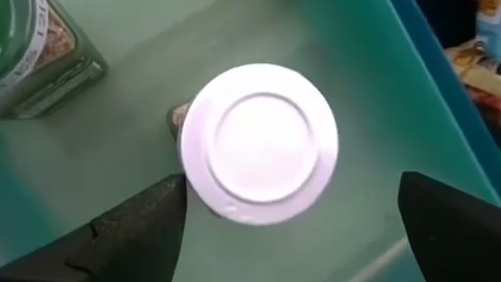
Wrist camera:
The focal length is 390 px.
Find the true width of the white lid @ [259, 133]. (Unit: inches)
The true width of the white lid @ [259, 133] is 1.8 inches.
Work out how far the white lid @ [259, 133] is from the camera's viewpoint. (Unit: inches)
The distance from the camera to the white lid @ [259, 133] comes out to 4.3 inches.
